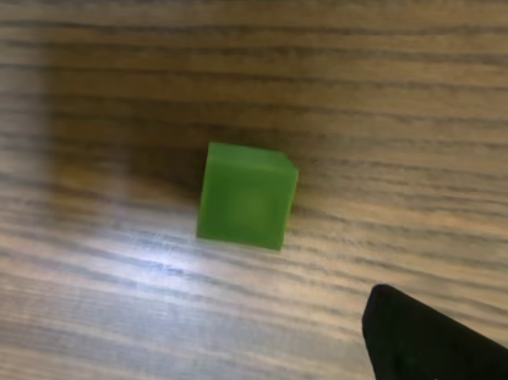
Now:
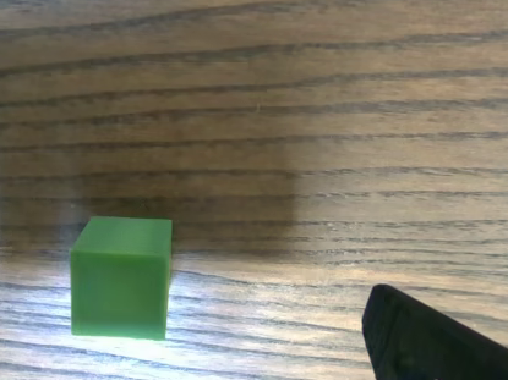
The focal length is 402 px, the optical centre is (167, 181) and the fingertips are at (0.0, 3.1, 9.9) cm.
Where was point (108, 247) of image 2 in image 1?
[239, 161]
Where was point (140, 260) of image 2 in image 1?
[272, 175]
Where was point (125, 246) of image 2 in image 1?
[253, 165]
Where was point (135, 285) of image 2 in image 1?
[265, 197]
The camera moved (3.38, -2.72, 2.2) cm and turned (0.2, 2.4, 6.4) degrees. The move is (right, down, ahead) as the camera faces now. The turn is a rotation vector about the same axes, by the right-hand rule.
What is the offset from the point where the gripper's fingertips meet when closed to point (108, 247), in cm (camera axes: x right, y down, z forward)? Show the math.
Match in image 1: (239, 161)
Lens distortion: small
Without the rotation = (239, 161) rotated by (-0.2, -2.4, -6.4) degrees = (219, 156)
Shift in x = 219 - 108 = 111 px
Pixels from centre = 219 - 167 = 52 px
Depth = (focal length * move right - pixels from centre * move ahead) / shift = (402 * 3.38 - 52 * 2.2) / 111 = (1358.76 - 114.4) / 111 = 1244.36 / 111 = 11.2 cm
Right of the camera = (x - centre x) * depth / focal length = (108 - 167) * 11.2 / 402 = -1.6 cm
Down from the camera = (y - centre y) * depth / focal length = (247 - 181) * 11.2 / 402 = 1.8 cm
Offset = (right, down, depth) - fingertips = (-1.6, 1.8, 11.2) - (0.0, 3.1, 9.9) = (-1.6, -1.3, 1.3) cm
Between the fingers? no
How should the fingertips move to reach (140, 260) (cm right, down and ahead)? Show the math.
Match in image 1: (272, 175)
Lens distortion: small
Without the rotation = (272, 175) rotated by (-0.2, -2.4, -6.4) degrees = (253, 166)
Shift in x = 253 - 140 = 113 px
Pixels from centre = 253 - 167 = 86 px
Depth = (focal length * move right - pixels from centre * move ahead) / shift = (402 * 3.38 - 86 * 2.2) / 113 = (1358.76 - 189.2) / 113 = 1169.56 / 113 = 10.4 cm
Right of the camera = (x - centre x) * depth / focal length = (140 - 167) * 10.4 / 402 = -0.7 cm
Down from the camera = (y - centre y) * depth / focal length = (260 - 181) * 10.4 / 402 = 2.0 cm
Offset = (right, down, depth) - fingertips = (-0.7, 2.0, 10.4) - (0.0, 3.1, 9.9) = (-0.7, -1.1, 0.5) cm
Between the fingers? maybe
